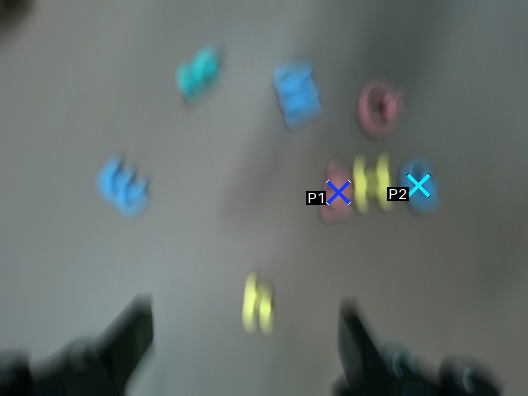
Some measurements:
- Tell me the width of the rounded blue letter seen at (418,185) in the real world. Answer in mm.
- 27 mm.
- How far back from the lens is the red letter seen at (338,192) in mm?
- 266 mm.
